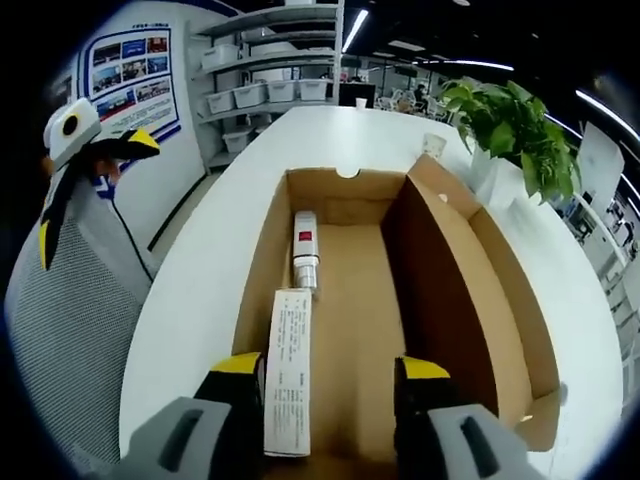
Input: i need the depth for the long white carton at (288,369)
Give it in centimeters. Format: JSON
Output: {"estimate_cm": 11.0}
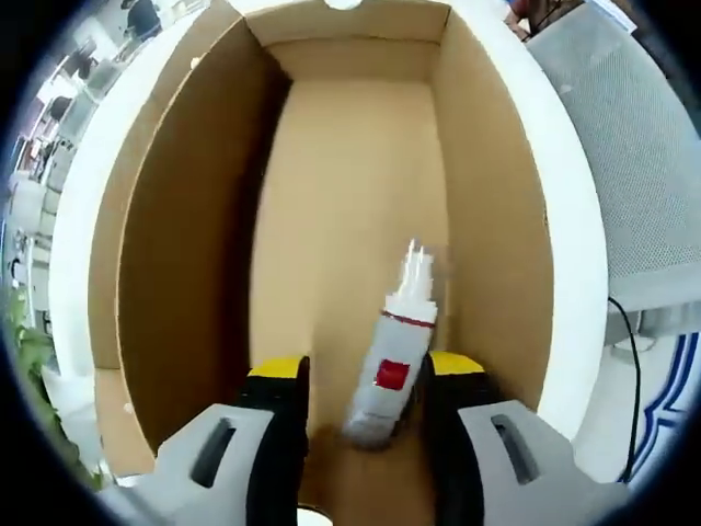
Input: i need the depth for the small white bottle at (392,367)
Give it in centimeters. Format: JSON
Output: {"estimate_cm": 9.7}
